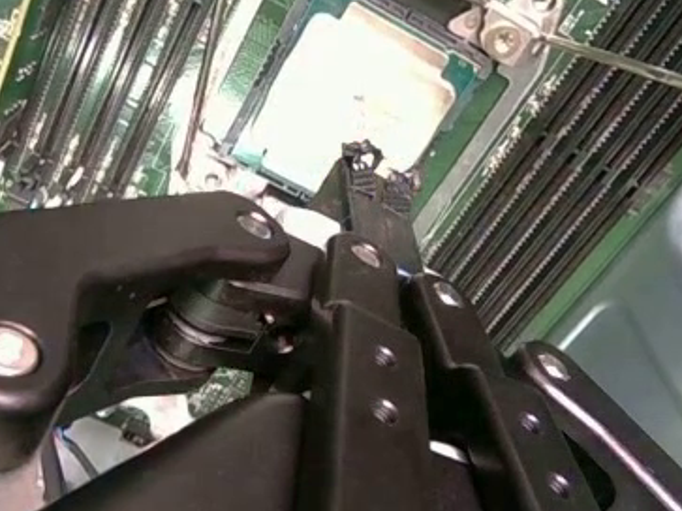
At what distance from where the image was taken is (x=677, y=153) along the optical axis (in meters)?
0.201

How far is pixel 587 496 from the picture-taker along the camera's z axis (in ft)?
0.299

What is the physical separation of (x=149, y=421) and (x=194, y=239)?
6.59 inches

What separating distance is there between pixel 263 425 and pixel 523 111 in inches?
5.48

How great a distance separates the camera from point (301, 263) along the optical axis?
0.126 meters

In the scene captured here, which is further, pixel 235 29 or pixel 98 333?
pixel 235 29

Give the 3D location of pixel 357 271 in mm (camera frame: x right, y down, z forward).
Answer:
(3, 3, 124)

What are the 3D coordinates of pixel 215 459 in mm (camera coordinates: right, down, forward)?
(-13, 21, 76)

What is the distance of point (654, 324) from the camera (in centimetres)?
19.7

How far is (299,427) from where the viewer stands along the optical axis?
3.41 inches

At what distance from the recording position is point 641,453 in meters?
0.115

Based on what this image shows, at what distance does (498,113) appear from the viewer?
0.197 metres

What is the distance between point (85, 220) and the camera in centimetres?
9.5

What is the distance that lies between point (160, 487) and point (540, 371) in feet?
0.241

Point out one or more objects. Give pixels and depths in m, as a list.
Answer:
- thin locking lever [647, 72]: 0.143 m

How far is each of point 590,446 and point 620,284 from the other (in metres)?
0.111

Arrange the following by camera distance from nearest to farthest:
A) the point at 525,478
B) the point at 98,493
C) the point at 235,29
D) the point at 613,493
the point at 98,493, the point at 525,478, the point at 613,493, the point at 235,29

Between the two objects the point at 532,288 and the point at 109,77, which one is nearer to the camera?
the point at 109,77
